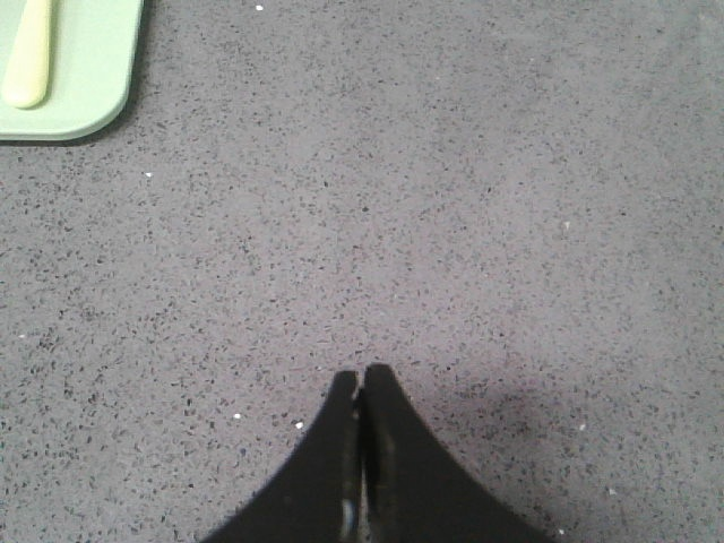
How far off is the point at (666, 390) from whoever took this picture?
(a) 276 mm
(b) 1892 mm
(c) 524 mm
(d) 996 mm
a
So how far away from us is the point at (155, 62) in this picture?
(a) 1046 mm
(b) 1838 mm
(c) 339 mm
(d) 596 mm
c
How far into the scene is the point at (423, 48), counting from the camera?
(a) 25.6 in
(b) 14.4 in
b
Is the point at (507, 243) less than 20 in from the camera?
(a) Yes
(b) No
a
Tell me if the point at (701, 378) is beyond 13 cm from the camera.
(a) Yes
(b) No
a
